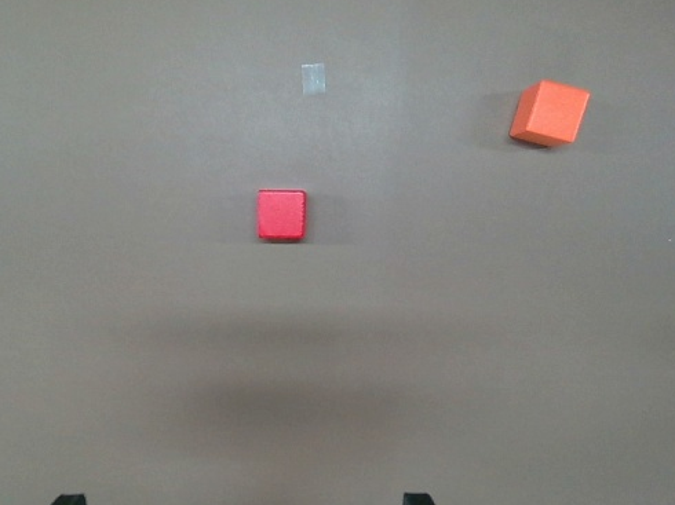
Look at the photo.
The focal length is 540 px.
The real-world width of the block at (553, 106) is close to 62mm.
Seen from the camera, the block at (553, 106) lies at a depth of 523mm.
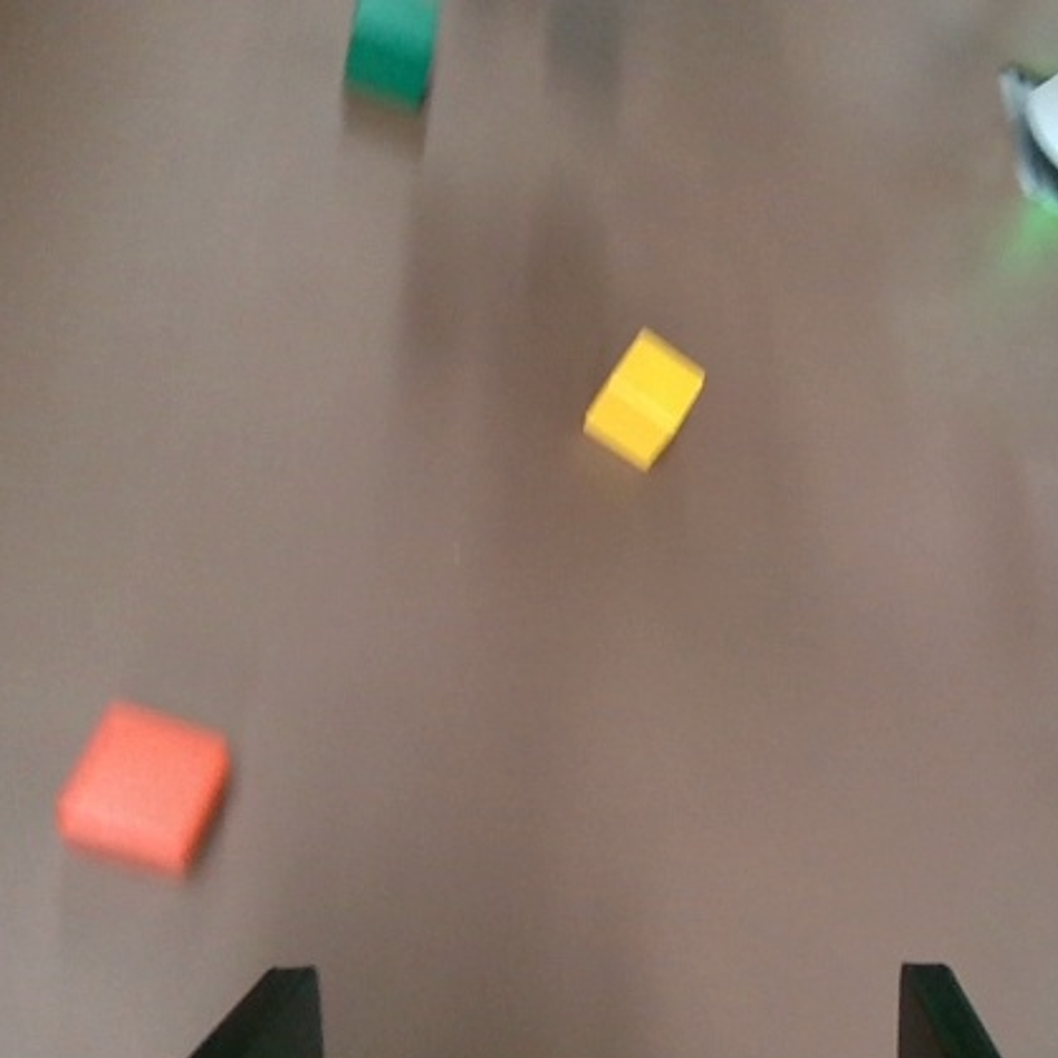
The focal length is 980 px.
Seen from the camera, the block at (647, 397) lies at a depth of 594mm.
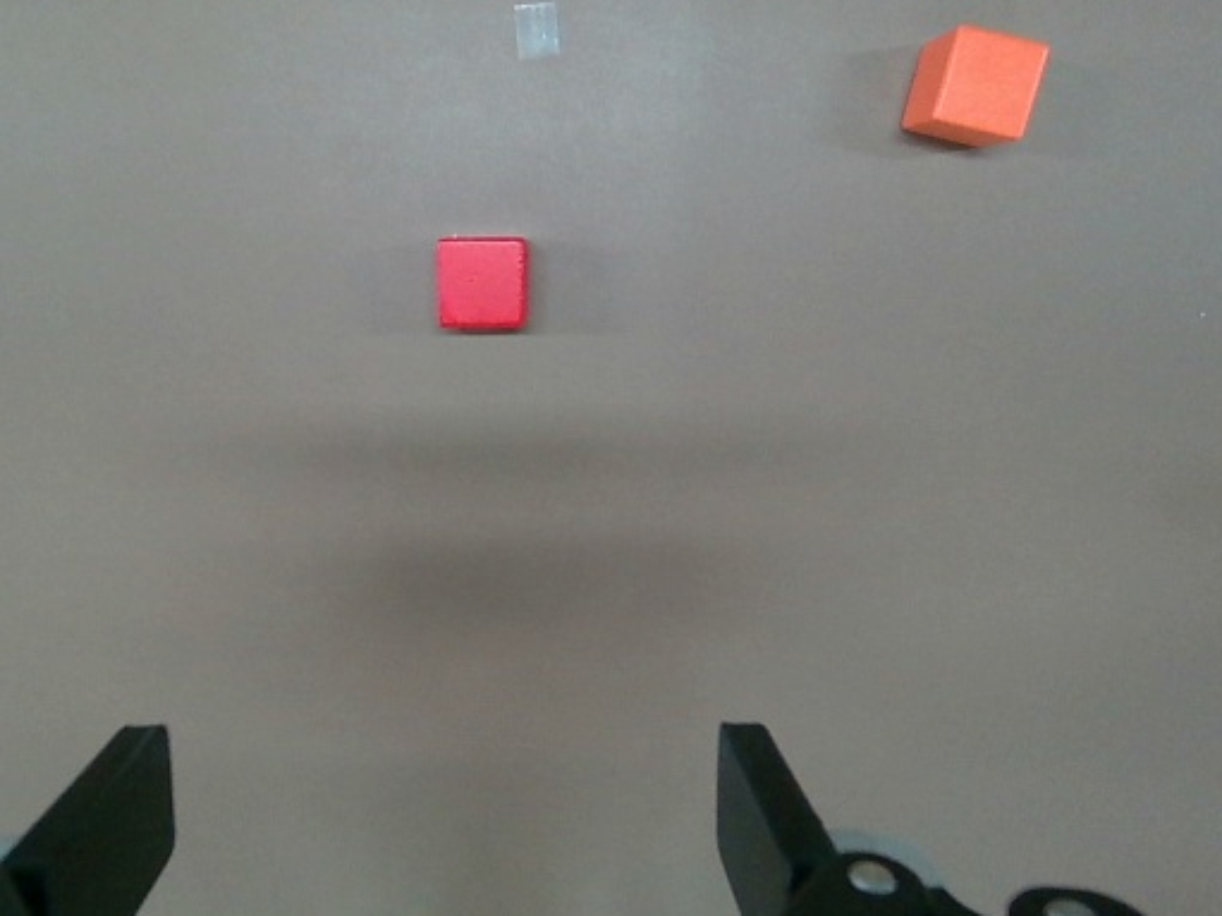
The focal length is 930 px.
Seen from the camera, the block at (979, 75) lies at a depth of 490mm.
